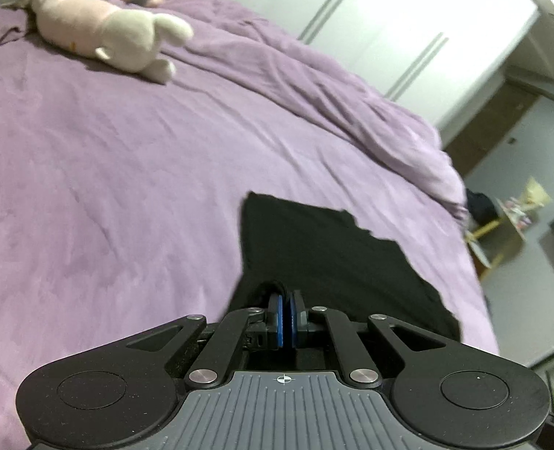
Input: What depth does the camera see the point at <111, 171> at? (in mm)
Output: 283 mm
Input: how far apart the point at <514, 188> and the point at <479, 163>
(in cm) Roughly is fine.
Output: 85 cm
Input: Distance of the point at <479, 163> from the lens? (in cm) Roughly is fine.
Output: 276 cm
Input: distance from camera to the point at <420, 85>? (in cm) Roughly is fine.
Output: 177 cm
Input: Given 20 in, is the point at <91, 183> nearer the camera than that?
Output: Yes
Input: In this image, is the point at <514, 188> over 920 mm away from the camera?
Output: Yes
